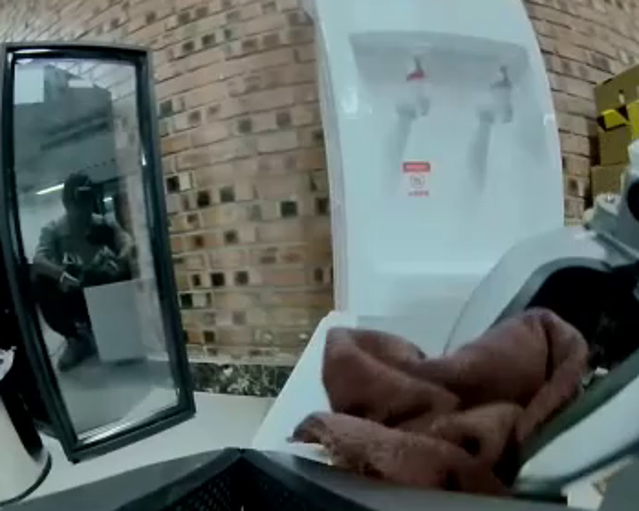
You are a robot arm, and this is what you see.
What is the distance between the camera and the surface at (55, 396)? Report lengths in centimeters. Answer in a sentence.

The estimated depth of the surface at (55, 396) from the camera is 37.4 centimeters.

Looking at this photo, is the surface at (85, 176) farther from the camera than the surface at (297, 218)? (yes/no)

No.

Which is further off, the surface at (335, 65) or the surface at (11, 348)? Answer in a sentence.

For the surface at (335, 65) versus the surface at (11, 348), the deeper object is the surface at (11, 348).

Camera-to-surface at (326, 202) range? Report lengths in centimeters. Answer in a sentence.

Measured from the camera, the surface at (326, 202) is 74.5 centimeters away.

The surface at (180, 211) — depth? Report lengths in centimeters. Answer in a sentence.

Looking through the camera, the surface at (180, 211) is about 76.2 centimeters away.

